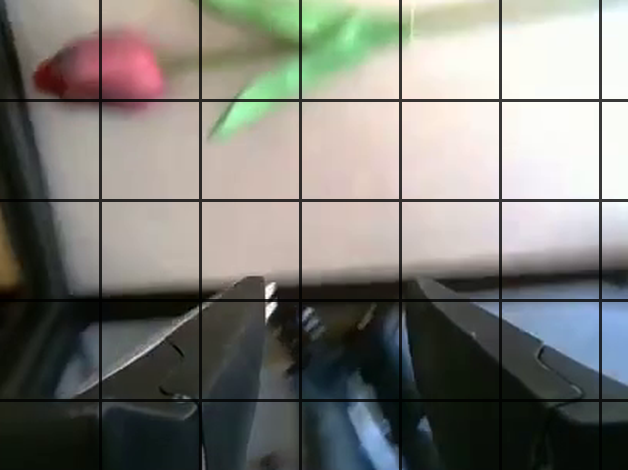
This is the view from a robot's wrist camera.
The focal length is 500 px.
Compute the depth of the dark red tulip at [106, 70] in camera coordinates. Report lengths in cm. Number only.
19.9

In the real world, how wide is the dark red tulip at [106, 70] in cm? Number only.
3.1

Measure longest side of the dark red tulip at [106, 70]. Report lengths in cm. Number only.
5.1

